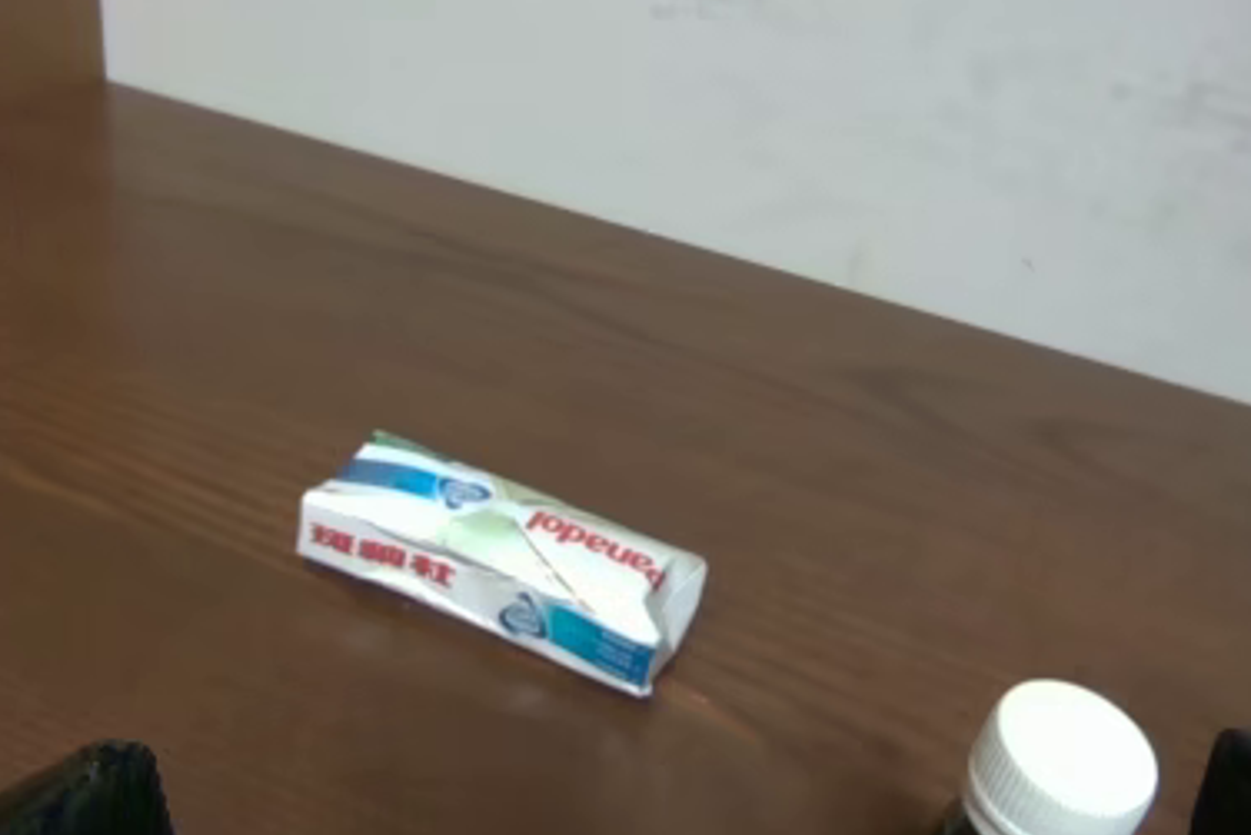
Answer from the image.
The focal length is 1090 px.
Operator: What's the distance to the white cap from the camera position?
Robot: About 182 mm
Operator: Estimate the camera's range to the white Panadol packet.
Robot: About 323 mm
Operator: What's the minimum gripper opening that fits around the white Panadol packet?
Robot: About 46 mm
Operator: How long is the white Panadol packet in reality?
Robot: About 125 mm
